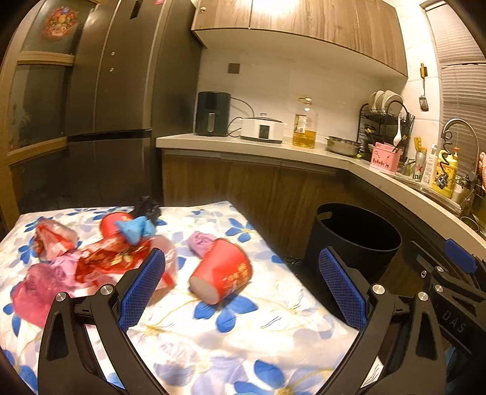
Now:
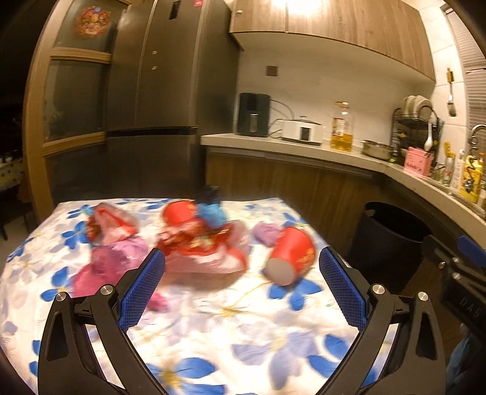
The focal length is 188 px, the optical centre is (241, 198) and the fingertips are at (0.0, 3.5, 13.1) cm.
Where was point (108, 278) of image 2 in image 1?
[40, 295]
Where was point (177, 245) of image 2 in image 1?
[97, 263]
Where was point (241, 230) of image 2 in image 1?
[164, 245]
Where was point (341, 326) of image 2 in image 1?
[274, 353]
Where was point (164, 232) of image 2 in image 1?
[86, 249]
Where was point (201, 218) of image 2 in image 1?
[121, 233]
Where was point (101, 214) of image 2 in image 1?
[42, 230]
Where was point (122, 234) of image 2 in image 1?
[61, 249]
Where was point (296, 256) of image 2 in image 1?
[222, 274]
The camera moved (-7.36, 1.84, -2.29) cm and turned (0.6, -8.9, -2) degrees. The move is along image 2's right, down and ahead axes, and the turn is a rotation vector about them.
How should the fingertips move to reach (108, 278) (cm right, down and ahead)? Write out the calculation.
Match in image 1: (40, 295)
Lens distortion: too large to triangulate
Depth by eye: about 14.1 cm
Right of the camera: about -13.4 cm
Down from the camera: about 8.0 cm
Offset = (right, down, depth) - fingertips = (-13.4, 8.0, 14.1) - (0.0, 3.5, 13.1) = (-13.4, 4.5, 1.0) cm
If I closed now, would that point be between the fingertips? no
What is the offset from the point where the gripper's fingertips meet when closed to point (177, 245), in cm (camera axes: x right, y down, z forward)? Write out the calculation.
Match in image 1: (97, 263)
Lens distortion: too large to triangulate
Depth by eye: about 22.4 cm
Right of the camera: about -8.1 cm
Down from the camera: about 5.9 cm
Offset = (right, down, depth) - fingertips = (-8.1, 5.9, 22.4) - (0.0, 3.5, 13.1) = (-8.1, 2.4, 9.3) cm
If I closed now, would that point be between the fingertips? no
